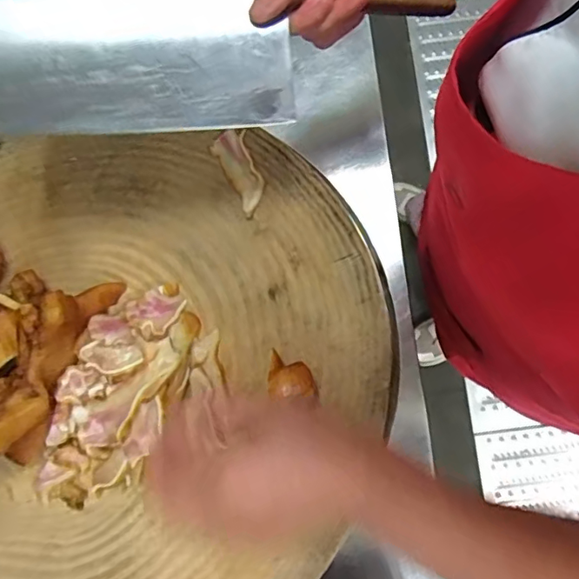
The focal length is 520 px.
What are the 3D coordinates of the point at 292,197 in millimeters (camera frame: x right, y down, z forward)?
(4, -82, 444)

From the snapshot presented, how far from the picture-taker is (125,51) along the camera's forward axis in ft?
1.118

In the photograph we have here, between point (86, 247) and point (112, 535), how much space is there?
225mm

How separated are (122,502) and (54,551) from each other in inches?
2.34

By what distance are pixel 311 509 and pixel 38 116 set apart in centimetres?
29.9

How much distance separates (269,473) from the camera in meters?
0.322

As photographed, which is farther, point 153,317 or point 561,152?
point 153,317

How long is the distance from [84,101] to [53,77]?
0.080 feet

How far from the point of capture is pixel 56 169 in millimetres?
485

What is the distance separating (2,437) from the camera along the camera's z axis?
40.7 cm

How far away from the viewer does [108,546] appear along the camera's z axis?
44.6cm

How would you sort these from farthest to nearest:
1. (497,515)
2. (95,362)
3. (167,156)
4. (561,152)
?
1. (167,156)
2. (95,362)
3. (497,515)
4. (561,152)

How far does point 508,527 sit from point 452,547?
0.031 metres

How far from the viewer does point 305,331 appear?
0.436 meters

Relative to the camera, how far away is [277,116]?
35.3cm

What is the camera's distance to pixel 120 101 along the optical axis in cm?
35.0

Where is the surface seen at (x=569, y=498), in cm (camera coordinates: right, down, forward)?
(64.6, 46.6, 122.3)

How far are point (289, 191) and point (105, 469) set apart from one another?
0.257 metres

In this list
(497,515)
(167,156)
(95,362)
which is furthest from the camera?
(167,156)

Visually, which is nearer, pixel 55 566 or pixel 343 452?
pixel 343 452

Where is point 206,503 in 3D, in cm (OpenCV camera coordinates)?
(-4.3, 11.4, 32.3)

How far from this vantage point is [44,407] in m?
0.419

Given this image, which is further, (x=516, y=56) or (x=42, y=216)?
(x=42, y=216)
